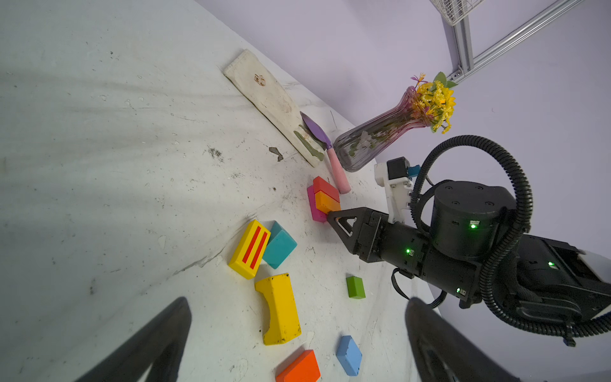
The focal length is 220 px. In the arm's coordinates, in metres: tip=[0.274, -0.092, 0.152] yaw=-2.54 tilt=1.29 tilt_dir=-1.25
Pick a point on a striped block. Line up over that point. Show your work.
Striped block: at (247, 258)
Where the gripper would land: (174, 347)
Error right in the image: about 0.043 m
Error up in the image: about 0.076 m
Image right, in the arm's axes = (cos(yaw), sin(yaw)) = (cos(-2.54), sin(-2.54)) = (-0.824, -0.566)
Image up, in the arm's axes = (-sin(yaw), cos(yaw)) = (0.566, -0.824)
Move = error right * image right + error up * image up = 0.043 * (-0.824, -0.566) + 0.076 * (0.566, -0.824) = (0.008, -0.087) m
Target = tip + move = (0.274, -0.092) + (0.008, -0.087) = (0.282, -0.179) m
Length of the move = sqrt(0.008^2 + (-0.087)^2) = 0.087 m
Lined up before moving (within 0.02 m)? 0.087 >= 0.02, so no
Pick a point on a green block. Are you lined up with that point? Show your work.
Green block: at (355, 281)
Where the gripper would land: (174, 347)
Error right in the image: about 0.257 m
Error up in the image: about 0.102 m
Image right, in the arm's axes = (cos(yaw), sin(yaw)) = (cos(-2.54), sin(-2.54)) = (-0.824, -0.566)
Image up, in the arm's axes = (-sin(yaw), cos(yaw)) = (0.566, -0.824)
Move = error right * image right + error up * image up = 0.257 * (-0.824, -0.566) + 0.102 * (0.566, -0.824) = (-0.154, -0.230) m
Target = tip + move = (0.274, -0.092) + (-0.154, -0.230) = (0.120, -0.322) m
Length of the move = sqrt((-0.154)^2 + (-0.230)^2) = 0.277 m
Lined up (within 0.02 m)? 0.277 >= 0.02, so no
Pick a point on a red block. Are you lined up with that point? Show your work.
Red block: at (321, 186)
Where the gripper would land: (174, 347)
Error right in the image: about 0.158 m
Error up in the image: about 0.231 m
Image right, in the arm's axes = (cos(yaw), sin(yaw)) = (cos(-2.54), sin(-2.54)) = (-0.824, -0.566)
Image up, in the arm's axes = (-sin(yaw), cos(yaw)) = (0.566, -0.824)
Move = error right * image right + error up * image up = 0.158 * (-0.824, -0.566) + 0.231 * (0.566, -0.824) = (0.001, -0.280) m
Target = tip + move = (0.274, -0.092) + (0.001, -0.280) = (0.275, -0.372) m
Length of the move = sqrt(0.001^2 + (-0.280)^2) = 0.280 m
Lined up (within 0.02 m)? 0.280 >= 0.02, so no
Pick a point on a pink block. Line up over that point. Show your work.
Pink block: at (319, 215)
Where the gripper would land: (174, 347)
Error right in the image: about 0.168 m
Error up in the image: about 0.185 m
Image right, in the arm's axes = (cos(yaw), sin(yaw)) = (cos(-2.54), sin(-2.54)) = (-0.824, -0.566)
Image up, in the arm's axes = (-sin(yaw), cos(yaw)) = (0.566, -0.824)
Move = error right * image right + error up * image up = 0.168 * (-0.824, -0.566) + 0.185 * (0.566, -0.824) = (-0.034, -0.248) m
Target = tip + move = (0.274, -0.092) + (-0.034, -0.248) = (0.240, -0.340) m
Length of the move = sqrt((-0.034)^2 + (-0.248)^2) = 0.250 m
Lined up before moving (within 0.02 m)? 0.250 >= 0.02, so no
